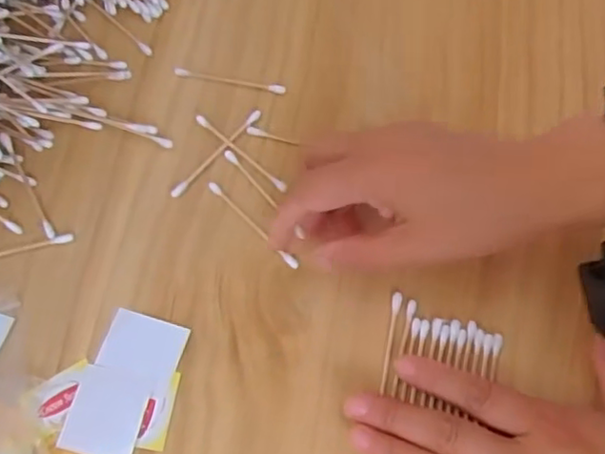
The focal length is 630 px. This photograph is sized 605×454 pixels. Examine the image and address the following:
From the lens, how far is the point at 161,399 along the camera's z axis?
0.326 m

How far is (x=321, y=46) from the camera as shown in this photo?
0.403 meters

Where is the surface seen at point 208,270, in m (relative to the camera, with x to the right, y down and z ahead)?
(-0.052, 0.024, 0.349)

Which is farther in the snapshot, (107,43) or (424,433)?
(107,43)

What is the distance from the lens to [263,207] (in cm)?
35.8

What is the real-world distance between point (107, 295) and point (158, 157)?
0.086 meters

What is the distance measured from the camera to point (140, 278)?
35.2cm

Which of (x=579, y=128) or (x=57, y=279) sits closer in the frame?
(x=579, y=128)

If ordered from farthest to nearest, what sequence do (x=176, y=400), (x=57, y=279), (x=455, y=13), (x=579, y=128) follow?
1. (x=455, y=13)
2. (x=57, y=279)
3. (x=176, y=400)
4. (x=579, y=128)

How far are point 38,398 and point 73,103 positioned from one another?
173 millimetres

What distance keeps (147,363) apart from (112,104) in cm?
16.2

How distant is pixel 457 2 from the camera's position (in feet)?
1.317

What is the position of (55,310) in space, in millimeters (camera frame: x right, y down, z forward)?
(-135, 46, 351)

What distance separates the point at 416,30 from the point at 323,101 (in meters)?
0.078

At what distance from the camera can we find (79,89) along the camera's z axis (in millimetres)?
402

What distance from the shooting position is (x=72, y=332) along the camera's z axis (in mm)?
345

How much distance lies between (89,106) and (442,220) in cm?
23.3

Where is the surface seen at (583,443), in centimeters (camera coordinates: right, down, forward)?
(12.3, 9.4, 26.8)

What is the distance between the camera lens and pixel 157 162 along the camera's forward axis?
1.238 feet

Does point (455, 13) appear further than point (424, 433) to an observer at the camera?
Yes

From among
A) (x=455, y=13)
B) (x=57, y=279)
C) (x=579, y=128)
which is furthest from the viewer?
(x=455, y=13)

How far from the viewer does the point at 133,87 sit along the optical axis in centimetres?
39.9

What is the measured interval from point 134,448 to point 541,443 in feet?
0.645
